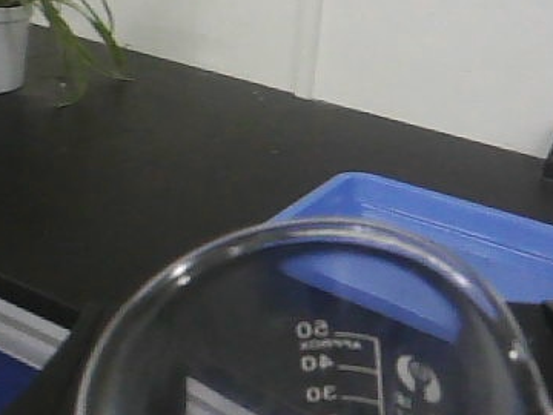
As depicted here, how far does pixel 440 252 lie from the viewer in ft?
0.361

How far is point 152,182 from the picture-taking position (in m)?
0.903

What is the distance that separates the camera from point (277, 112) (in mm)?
1219

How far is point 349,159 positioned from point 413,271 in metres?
0.942

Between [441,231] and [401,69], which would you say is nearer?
[441,231]

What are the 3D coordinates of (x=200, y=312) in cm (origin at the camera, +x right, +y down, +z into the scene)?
(-1.1, 1.5, 11.3)

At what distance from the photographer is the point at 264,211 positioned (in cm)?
85.0

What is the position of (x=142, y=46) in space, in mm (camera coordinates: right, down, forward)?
(-265, -318, 1502)

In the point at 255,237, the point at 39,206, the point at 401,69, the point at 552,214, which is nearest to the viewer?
the point at 255,237

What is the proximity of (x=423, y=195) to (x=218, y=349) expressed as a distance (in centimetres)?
77.3

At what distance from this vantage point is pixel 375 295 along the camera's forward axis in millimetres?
113

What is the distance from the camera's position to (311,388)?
0.395 ft

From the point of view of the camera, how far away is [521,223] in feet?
2.701

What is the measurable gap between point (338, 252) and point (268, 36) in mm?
1268

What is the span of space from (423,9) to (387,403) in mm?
1135

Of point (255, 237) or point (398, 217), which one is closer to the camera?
point (255, 237)

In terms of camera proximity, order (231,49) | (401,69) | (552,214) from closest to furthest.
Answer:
(552,214) → (401,69) → (231,49)

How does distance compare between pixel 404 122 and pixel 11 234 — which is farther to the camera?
pixel 404 122

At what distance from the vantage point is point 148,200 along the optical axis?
0.851 m

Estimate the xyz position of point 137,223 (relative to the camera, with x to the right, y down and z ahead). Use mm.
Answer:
(-143, 16, 796)

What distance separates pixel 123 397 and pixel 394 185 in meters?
0.802

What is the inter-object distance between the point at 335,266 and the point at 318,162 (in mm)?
908

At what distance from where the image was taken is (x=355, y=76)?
1.276 meters
